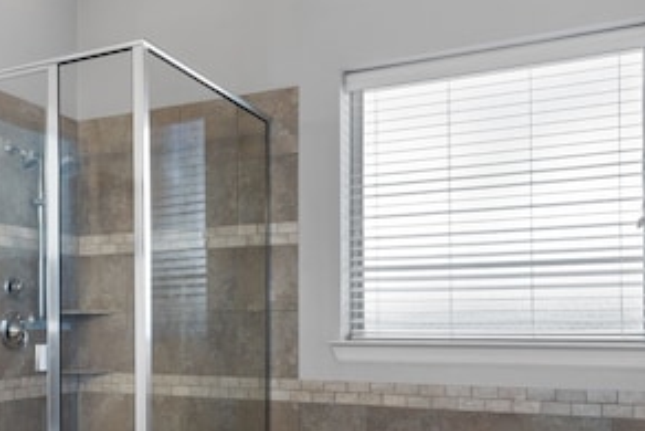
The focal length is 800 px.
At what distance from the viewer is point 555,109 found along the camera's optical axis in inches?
122

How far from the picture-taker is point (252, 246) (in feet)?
10.5

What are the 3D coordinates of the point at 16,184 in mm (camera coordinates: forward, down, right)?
(2703, -112, -1063)

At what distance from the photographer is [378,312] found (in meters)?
3.23

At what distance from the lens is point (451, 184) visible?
3.20 m

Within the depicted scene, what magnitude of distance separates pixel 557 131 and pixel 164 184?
1416 millimetres

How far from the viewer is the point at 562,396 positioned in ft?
9.54

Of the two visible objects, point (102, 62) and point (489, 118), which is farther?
point (489, 118)

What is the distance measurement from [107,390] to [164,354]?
23 centimetres

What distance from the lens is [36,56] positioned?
3515mm

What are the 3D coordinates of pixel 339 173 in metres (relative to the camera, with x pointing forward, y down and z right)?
(3.28, -0.16, 0.05)

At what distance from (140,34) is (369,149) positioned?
1233 millimetres

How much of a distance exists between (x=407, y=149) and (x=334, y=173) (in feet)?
0.96

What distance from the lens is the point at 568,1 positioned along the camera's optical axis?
3.07m

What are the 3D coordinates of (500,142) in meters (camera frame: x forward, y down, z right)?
(3.15, -0.26, 0.64)

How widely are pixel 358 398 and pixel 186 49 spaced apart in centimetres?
169

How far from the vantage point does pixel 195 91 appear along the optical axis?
296 centimetres

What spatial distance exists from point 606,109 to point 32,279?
6.80 feet

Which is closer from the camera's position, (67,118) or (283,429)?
(67,118)

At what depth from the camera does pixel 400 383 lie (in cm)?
310
